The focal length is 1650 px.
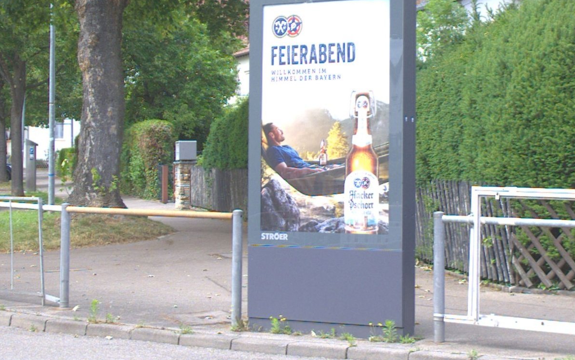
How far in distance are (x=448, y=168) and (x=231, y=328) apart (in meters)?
5.00

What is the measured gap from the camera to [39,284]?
16593 millimetres

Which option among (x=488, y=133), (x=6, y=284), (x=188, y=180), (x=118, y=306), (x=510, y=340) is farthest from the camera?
(x=188, y=180)

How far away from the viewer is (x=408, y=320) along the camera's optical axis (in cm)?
1181

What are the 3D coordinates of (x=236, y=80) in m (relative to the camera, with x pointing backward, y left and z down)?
(-51.08, 1.58, -3.06)

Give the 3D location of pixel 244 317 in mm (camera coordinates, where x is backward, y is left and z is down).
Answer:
(-12756, 333, 1059)

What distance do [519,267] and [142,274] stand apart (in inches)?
176

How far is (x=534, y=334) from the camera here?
478 inches

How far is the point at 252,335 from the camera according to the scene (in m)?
12.5

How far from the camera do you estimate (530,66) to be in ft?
48.4

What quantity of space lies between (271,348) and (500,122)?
4.11 metres

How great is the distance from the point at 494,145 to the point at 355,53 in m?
3.67

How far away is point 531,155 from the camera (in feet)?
48.1

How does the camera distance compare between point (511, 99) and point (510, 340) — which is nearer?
point (510, 340)

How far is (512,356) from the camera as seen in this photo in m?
11.1

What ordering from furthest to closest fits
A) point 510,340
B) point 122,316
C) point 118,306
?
point 118,306 > point 122,316 > point 510,340

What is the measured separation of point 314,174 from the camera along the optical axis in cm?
1235

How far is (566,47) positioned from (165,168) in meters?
30.2

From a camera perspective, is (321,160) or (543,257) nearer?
(321,160)

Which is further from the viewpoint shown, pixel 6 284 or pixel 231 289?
pixel 6 284

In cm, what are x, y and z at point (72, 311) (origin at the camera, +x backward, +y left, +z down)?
(-1405, 184, 111)

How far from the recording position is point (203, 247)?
21.5 meters

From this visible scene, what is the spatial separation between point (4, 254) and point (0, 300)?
7.23 metres
